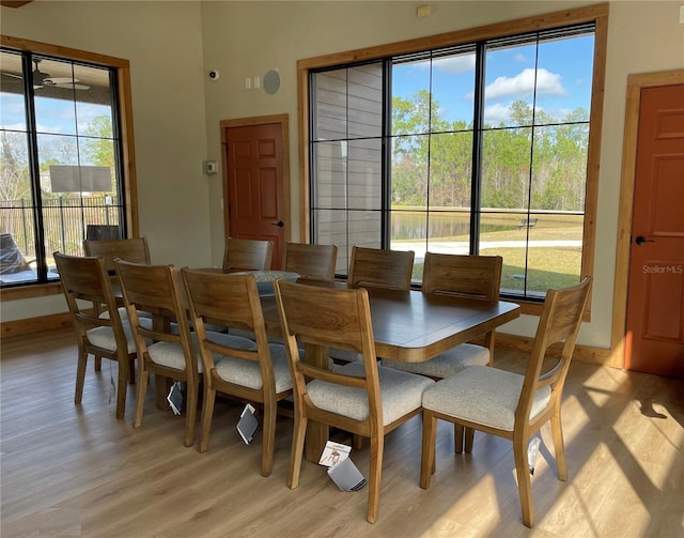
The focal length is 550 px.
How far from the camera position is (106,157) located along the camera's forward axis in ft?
18.4

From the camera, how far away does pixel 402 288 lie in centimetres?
323

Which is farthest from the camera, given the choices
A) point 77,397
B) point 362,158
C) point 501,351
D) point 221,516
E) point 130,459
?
point 362,158

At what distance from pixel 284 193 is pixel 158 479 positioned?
382 centimetres

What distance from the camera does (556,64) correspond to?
13.7 feet

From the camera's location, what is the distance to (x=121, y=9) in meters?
5.49

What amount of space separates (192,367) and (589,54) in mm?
3540

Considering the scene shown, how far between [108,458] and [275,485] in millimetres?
864

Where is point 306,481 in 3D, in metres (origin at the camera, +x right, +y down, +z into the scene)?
(-0.16, 0.93, 2.40)

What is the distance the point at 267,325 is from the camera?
7.82 ft

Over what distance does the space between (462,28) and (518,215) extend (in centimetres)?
158

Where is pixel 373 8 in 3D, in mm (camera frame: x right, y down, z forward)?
(282, -2336, 4938)

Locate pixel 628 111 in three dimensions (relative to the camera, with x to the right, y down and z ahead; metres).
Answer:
(1.98, -1.08, 3.81)

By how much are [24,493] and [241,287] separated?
128 cm

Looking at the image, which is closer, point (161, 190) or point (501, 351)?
point (501, 351)

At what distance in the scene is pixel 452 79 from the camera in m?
4.67

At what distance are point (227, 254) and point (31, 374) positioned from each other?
1.59 metres

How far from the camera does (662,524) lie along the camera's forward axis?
209 cm

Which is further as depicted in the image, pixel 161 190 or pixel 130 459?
pixel 161 190

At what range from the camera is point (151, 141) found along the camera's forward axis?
5.86 metres

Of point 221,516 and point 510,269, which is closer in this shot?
point 221,516

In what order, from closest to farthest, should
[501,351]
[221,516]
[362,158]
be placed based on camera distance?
[221,516], [501,351], [362,158]

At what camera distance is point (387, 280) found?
3.30m
